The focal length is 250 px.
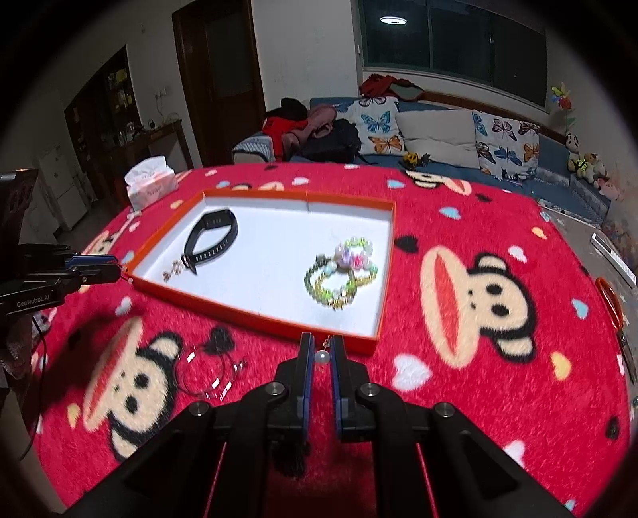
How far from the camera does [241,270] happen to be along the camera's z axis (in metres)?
0.258

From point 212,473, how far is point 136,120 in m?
3.310

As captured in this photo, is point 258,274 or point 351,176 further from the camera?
point 351,176

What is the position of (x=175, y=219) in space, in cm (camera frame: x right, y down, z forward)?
(-21.2, -8.2, 31.0)

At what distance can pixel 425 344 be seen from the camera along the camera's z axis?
0.185 m

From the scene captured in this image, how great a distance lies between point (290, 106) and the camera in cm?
129.2

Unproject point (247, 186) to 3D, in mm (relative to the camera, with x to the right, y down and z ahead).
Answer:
(-134, -165, 419)

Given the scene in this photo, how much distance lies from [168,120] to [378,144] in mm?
2229

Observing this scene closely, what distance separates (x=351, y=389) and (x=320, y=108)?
173.7cm

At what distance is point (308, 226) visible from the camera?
0.303 meters

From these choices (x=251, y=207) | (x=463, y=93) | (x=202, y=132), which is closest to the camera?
(x=251, y=207)

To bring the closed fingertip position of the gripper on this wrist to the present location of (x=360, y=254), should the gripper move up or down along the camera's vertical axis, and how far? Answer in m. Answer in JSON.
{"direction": "up", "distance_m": 0.059}

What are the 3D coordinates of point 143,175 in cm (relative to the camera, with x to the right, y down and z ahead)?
(-40.4, -22.9, 42.0)

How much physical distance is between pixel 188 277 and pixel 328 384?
19.9 centimetres

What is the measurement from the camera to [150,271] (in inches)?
10.64

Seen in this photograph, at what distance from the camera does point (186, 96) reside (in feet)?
5.491

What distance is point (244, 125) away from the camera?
1981 mm

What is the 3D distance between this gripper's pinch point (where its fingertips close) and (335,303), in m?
0.091

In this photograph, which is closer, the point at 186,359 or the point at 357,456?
the point at 357,456

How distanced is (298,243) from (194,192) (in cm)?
31.2

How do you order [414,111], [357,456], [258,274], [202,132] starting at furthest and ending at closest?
[202,132], [414,111], [258,274], [357,456]

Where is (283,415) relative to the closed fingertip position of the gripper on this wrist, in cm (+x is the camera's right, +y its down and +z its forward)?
(-1.3, 0.9, -5.9)

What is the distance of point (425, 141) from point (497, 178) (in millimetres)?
546

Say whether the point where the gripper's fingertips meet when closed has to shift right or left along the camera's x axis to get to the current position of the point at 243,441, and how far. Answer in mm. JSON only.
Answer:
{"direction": "left", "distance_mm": 22}

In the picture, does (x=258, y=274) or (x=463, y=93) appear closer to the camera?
(x=258, y=274)

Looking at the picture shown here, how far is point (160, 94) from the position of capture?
5.399ft

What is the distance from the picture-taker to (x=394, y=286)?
232mm
